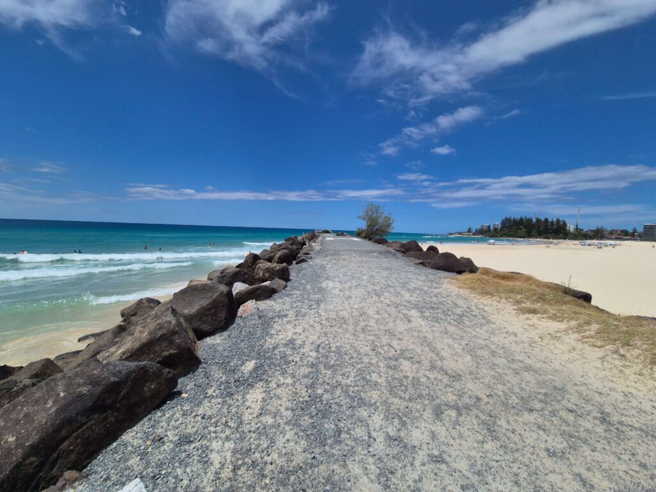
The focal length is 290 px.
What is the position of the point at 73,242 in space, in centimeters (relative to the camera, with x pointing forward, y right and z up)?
(4009, -3504, 48)

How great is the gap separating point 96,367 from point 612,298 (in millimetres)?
14042

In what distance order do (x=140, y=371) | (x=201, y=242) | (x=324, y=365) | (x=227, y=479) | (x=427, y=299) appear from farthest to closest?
1. (x=201, y=242)
2. (x=427, y=299)
3. (x=324, y=365)
4. (x=140, y=371)
5. (x=227, y=479)

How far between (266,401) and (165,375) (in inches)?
44.9

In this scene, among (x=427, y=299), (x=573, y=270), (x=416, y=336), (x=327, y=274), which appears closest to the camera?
(x=416, y=336)

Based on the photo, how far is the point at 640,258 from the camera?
24266mm

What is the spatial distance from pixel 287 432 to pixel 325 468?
52 cm

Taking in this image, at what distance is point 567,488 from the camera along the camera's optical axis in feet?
7.47

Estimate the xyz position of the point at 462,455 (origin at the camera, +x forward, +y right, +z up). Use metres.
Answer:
(2.56, 1.18, -1.84)

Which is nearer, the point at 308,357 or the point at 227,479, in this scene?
the point at 227,479

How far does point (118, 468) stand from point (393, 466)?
2.25 m

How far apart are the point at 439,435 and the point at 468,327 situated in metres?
3.21

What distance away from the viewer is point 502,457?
2553 millimetres

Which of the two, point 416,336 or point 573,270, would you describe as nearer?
point 416,336

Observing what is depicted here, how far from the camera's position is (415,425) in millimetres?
2887

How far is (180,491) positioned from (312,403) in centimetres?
136

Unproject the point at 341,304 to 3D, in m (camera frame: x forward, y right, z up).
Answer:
(6.48, 0.29, -1.30)

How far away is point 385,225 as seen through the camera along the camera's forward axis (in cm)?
3394

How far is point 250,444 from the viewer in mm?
2604

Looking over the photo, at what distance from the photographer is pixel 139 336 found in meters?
3.76

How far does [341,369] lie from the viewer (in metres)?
3.83

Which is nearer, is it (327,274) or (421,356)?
(421,356)

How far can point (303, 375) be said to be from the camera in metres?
3.70
